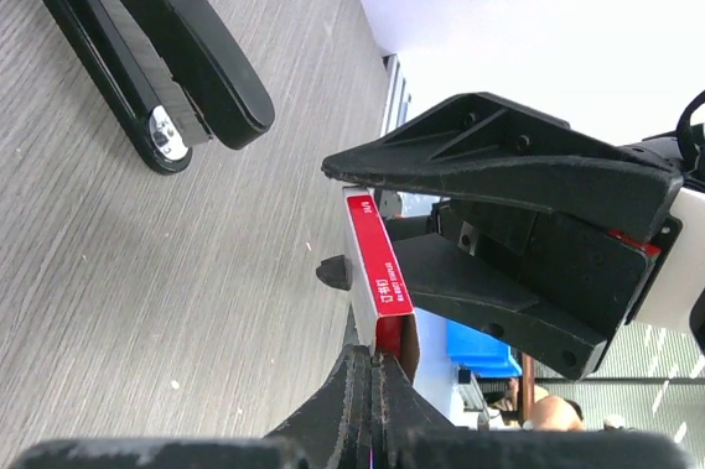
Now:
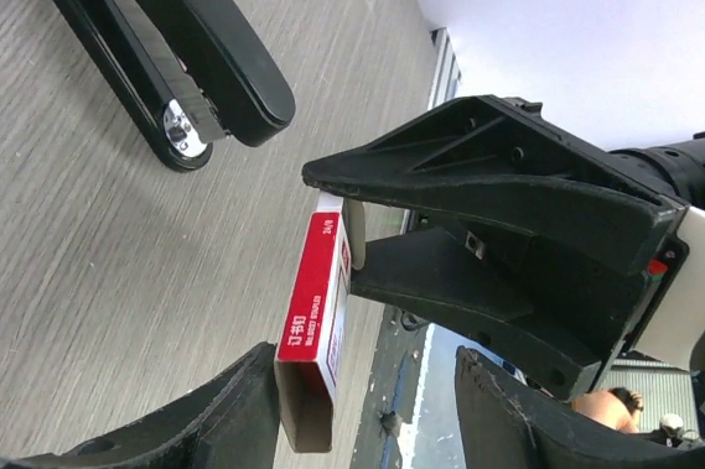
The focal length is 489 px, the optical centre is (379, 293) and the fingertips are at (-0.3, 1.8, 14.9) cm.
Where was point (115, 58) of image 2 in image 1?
[106, 66]
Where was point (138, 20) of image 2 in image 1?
[130, 33]
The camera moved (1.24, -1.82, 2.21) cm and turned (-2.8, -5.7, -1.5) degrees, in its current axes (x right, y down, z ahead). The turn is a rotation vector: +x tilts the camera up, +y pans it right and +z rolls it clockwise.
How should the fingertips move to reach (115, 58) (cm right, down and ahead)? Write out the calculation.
In image 1: (106, 66)
Lens distortion: small
Corrected for the turn = (106, 66) rotated by (2.8, 5.7, 1.5) degrees = (167, 42)
Shift in x = 167 - 115 = 52 px
Pixels from centre = 167 - 379 = -212 px
Depth = (focal length * move right - pixels from centre * move ahead) / shift = (489 * 1.24 - (-212) * 2.21) / 52 = (606.36 - (-468.52)) / 52 = 1074.88 / 52 = 20.7 cm
Right of the camera ≈ -11.3 cm
Down from the camera ≈ -10.2 cm
Offset = (right, down, depth) - fingertips = (-11.3, -10.2, 20.7) - (-0.3, 1.8, 14.9) = (-11.0, -12.0, 5.8) cm
Would the fingertips close on that exact spot? no
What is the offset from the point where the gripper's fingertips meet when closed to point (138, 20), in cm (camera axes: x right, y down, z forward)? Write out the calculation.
In image 1: (130, 33)
Lens distortion: small
Corrected for the turn = (130, 33) rotated by (2.8, 5.7, 1.5) degrees = (190, 8)
Shift in x = 190 - 138 = 52 px
Pixels from centre = 190 - 379 = -189 px
Depth = (focal length * move right - pixels from centre * move ahead) / shift = (489 * 1.24 - (-189) * 2.21) / 52 = (606.36 - (-417.69)) / 52 = 1024.05 / 52 = 19.7 cm
Right of the camera ≈ -9.8 cm
Down from the camera ≈ -11.2 cm
Offset = (right, down, depth) - fingertips = (-9.8, -11.2, 19.7) - (-0.3, 1.8, 14.9) = (-9.5, -13.0, 4.8) cm
Would the fingertips close on that exact spot? no
